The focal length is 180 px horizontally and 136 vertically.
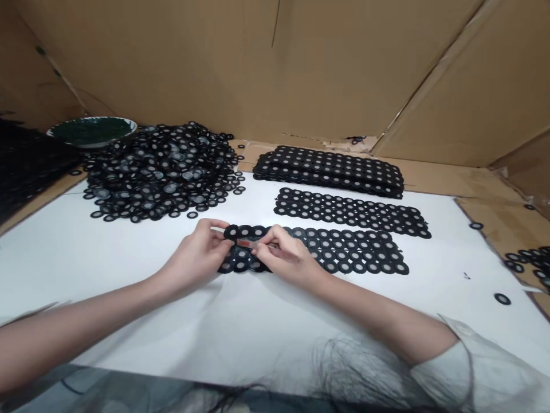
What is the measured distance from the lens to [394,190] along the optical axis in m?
0.392

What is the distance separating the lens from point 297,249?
0.228 meters

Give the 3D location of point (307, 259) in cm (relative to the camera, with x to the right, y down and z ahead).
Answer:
(4.0, 8.9, 22.7)

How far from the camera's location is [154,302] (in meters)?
0.171

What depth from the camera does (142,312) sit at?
168mm

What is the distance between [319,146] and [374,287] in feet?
1.496

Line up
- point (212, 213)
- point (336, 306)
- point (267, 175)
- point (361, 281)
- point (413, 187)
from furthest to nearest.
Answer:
1. point (413, 187)
2. point (267, 175)
3. point (212, 213)
4. point (361, 281)
5. point (336, 306)

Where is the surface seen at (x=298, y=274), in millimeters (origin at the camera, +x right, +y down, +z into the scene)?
(27, 109, 217)

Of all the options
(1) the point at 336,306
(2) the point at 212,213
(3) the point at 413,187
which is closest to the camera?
(1) the point at 336,306

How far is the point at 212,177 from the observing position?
376mm

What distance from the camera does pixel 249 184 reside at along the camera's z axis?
39.7 centimetres

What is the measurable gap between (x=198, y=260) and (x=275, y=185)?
0.262 metres

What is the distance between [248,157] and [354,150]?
1.037 ft

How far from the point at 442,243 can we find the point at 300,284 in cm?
29.7

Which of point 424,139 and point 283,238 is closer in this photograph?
point 283,238

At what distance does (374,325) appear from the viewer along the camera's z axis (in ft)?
0.627

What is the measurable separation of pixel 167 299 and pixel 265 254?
11.7cm

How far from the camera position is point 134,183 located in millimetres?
314

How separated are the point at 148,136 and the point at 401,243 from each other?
1.816 feet

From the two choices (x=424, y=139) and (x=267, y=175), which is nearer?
(x=267, y=175)

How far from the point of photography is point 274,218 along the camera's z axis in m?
0.333

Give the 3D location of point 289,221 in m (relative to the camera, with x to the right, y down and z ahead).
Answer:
(0.026, 0.036, 0.330)

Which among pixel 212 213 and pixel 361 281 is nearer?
pixel 361 281
